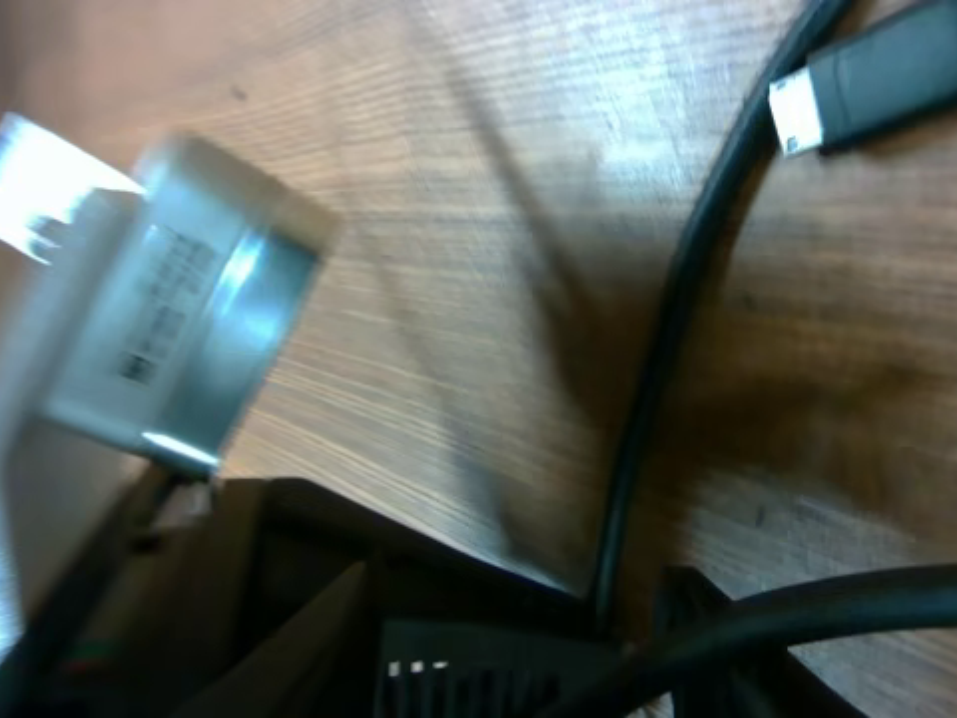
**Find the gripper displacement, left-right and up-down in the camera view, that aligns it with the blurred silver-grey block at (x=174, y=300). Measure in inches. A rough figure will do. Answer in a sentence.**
Aligning the claw with the blurred silver-grey block at (x=174, y=300) in the gripper frame takes 2 inches left and 2 inches up.

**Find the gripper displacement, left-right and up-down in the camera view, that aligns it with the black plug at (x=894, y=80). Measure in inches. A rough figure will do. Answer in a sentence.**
Aligning the claw with the black plug at (x=894, y=80) in the gripper frame takes 2 inches right and 3 inches up.

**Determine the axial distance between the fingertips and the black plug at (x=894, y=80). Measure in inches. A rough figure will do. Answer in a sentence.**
Measured along the approach axis, the fingertips are short of the black plug at (x=894, y=80) by 1 inch.

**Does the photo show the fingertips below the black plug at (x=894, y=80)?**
Yes.

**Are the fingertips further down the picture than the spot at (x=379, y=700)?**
No.

